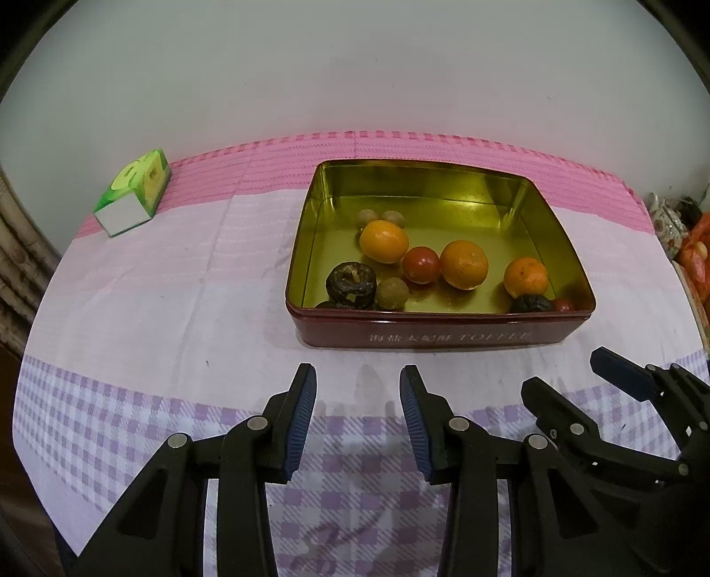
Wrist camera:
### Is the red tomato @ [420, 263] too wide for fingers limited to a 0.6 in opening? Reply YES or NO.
YES

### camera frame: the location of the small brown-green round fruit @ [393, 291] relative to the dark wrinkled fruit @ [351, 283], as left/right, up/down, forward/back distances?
1.2 in right, 0.2 in down, 0.1 in back

